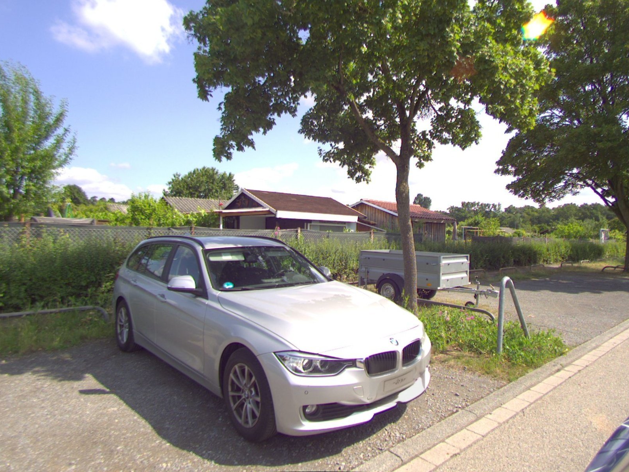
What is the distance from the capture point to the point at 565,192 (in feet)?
65.0

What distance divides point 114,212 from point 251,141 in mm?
7634

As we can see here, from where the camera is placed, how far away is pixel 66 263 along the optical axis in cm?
720

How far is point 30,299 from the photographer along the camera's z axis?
693 cm

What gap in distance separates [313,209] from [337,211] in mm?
1215

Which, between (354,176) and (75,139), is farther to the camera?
(75,139)

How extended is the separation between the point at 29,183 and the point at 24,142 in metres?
1.07

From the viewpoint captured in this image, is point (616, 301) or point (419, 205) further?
point (419, 205)

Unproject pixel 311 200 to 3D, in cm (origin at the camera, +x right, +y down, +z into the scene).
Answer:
(-11, -141, 1597)

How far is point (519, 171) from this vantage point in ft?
57.4

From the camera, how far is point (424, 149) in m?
8.35

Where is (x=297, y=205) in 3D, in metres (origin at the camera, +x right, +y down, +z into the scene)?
(-0.61, -1.10, 14.49)

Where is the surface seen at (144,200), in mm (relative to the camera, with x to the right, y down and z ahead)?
(-4904, -994, 11310)

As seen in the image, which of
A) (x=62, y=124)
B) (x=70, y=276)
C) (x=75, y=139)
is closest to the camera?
(x=70, y=276)

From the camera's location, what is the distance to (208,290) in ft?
18.0

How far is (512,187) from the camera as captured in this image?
19.8m

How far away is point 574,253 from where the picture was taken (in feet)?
79.1

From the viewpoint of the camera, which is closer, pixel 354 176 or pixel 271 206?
pixel 354 176

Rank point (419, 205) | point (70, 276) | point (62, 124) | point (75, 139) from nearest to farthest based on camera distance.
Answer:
point (70, 276) < point (62, 124) < point (75, 139) < point (419, 205)

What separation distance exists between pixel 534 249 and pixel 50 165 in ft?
70.5

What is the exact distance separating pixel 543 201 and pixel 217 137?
2001 centimetres

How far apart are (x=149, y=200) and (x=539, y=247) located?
19.8m

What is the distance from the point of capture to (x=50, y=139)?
33.7 ft
